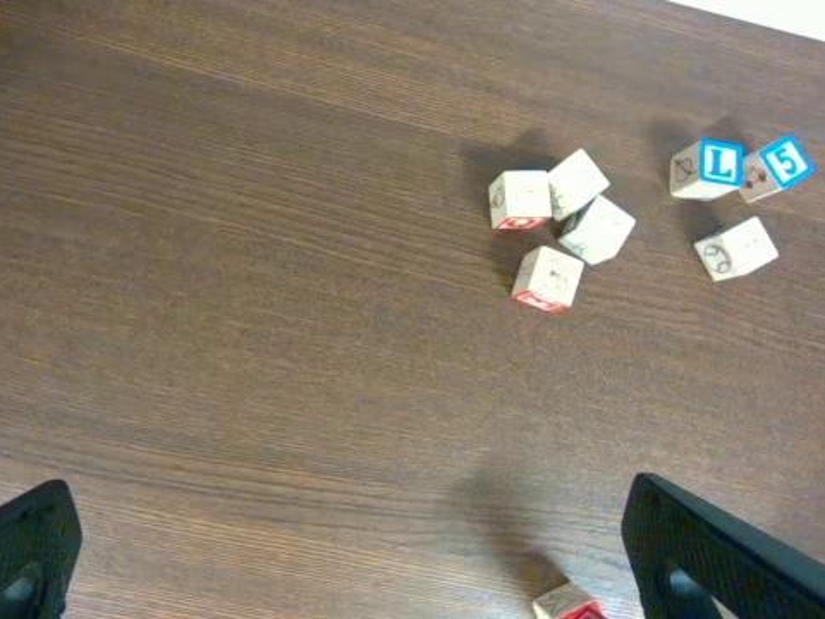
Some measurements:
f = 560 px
If we only count the gripper's forward direction, how far is the butterfly cube located at (707, 164) from the fingertips, in mm? 308
how far sideways is the butterfly cube located at (707, 164) from the tool tip
(in mm) Count right as positive. 237
